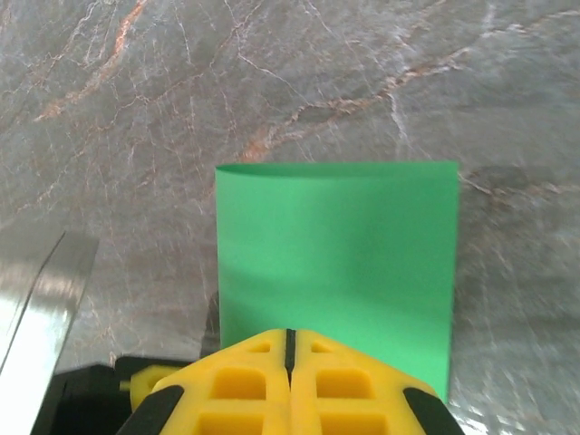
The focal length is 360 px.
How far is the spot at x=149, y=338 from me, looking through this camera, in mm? Looks like 191 millimetres.
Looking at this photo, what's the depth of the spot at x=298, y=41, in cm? Roughly 14.2 centimetres.
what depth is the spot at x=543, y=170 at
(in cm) The camera is 10.4 centimetres from the spot at x=543, y=170.
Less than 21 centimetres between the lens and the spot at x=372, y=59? Yes.
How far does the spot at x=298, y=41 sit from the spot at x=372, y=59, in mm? About 33 millimetres, straight-line.
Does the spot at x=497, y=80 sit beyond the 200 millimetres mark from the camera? No.
